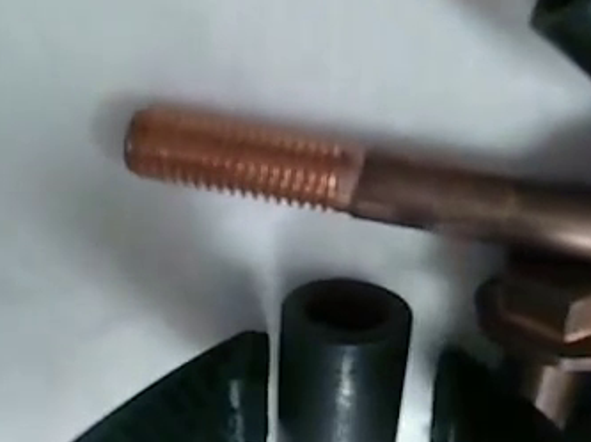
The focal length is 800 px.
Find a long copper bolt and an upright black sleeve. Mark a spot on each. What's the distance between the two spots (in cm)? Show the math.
Long copper bolt: at (409, 187), depth ~ 9.1 cm
Upright black sleeve: at (341, 405), depth ~ 10.1 cm
Offset across the image ~ 2.8 cm
Depth offset = 10.1 - 9.1 = 1.0 cm
Distance = sqrt(offset across the image**2 + depth offset**2) = sqrt(2.8**2 + 1.0**2) = 3.0 cm
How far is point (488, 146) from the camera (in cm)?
9.8
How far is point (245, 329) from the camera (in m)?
0.111
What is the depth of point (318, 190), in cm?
9.2
